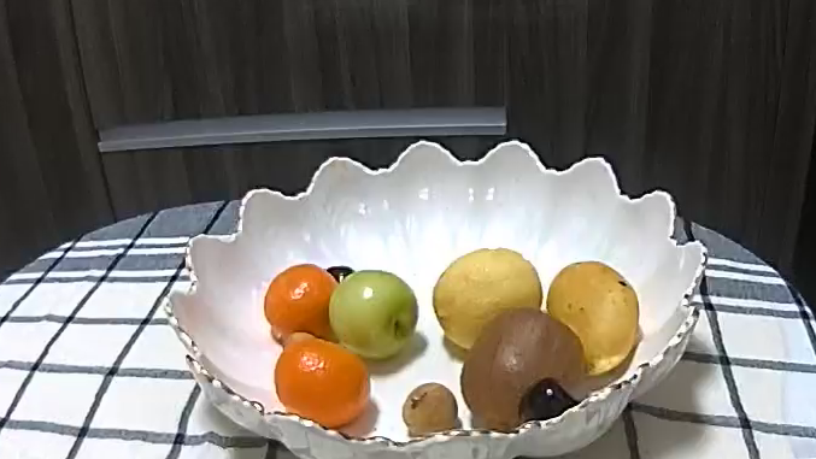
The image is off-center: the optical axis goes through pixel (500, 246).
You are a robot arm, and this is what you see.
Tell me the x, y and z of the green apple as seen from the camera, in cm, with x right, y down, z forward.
-7.3, 2.4, 38.9
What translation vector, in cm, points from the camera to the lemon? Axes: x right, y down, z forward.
-1.2, 1.5, 38.7
